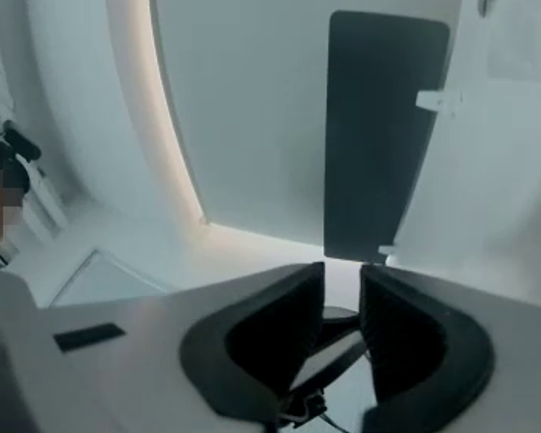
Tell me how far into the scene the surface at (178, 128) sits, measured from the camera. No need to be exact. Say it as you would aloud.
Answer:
Ninety-four centimetres.
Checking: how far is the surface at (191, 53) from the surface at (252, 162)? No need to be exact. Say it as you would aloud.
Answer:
Forty-four centimetres.
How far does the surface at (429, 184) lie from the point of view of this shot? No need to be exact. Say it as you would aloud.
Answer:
Forty-two centimetres.
